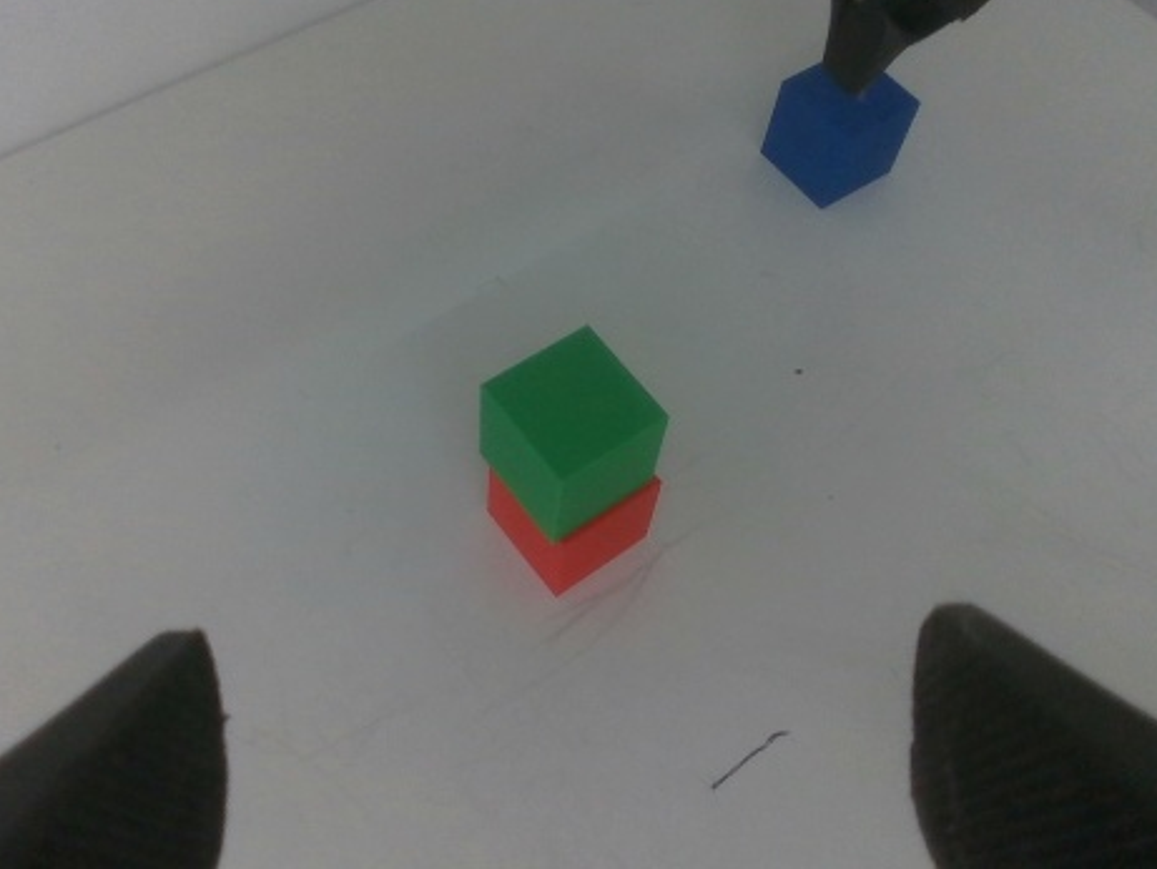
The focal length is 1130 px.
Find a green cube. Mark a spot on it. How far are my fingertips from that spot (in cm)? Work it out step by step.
Where the fingertips would meet: pixel (576, 713), depth ≈ 11.9 cm
Green cube: pixel (573, 410), depth ≈ 40.8 cm
Forward = object depth - fingertip depth = 40.8 - 11.9 = 28.9 cm
Right of the fingertips ≈ 0.9 cm
Down from the fingertips ≈ -3.4 cm
Straight-line distance = √(forward² + right² + down²) = √(28.9² + 0.9² + (-3.4)²) = 29.1 cm
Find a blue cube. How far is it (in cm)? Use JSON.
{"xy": [839, 131], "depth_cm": 58.4}
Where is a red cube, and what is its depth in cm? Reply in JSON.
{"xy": [583, 538], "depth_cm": 44.6}
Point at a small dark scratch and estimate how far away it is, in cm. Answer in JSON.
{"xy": [731, 772], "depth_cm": 44.8}
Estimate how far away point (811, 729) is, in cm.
45.9
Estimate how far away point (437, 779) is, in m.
0.44
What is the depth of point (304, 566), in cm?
49.4
